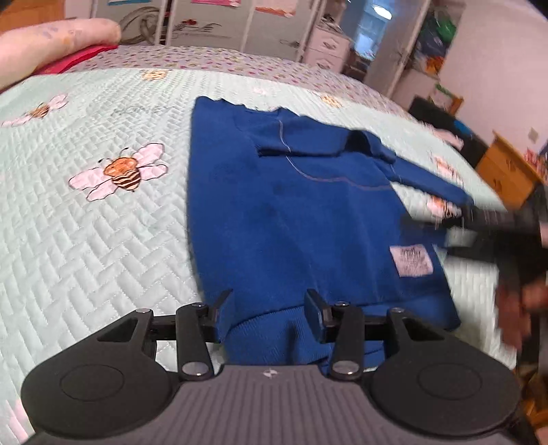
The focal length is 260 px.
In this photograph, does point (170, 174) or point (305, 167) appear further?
point (305, 167)

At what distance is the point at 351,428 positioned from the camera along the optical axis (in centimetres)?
4.1

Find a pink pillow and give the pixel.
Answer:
(51,45)

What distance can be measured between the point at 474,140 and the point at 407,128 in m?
0.788

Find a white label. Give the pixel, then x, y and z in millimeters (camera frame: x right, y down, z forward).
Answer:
[411, 259], at (180, 36, 287)

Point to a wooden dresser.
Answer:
(506, 170)

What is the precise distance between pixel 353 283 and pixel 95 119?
511 mm

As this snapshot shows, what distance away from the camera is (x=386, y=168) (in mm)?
453

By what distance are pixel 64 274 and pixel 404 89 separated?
325.6cm

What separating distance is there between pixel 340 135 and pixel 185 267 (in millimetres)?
442

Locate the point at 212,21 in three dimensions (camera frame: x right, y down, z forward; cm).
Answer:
(-50.5, -185.8, 162.6)

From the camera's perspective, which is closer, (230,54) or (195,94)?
(195,94)

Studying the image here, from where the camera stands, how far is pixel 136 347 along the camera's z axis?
65 mm

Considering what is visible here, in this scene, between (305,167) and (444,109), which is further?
(444,109)

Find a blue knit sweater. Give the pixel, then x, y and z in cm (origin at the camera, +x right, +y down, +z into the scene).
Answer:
(291, 205), at (2.7, -3.2, 30.4)

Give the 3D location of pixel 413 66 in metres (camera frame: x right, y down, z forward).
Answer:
(1.679, -1.917, 2.138)

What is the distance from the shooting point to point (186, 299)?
19.9 cm

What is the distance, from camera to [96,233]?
0.213m

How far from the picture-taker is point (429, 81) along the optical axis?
1968 millimetres

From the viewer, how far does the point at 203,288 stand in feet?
0.667

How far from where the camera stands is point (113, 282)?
186 mm

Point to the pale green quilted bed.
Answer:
(85, 239)
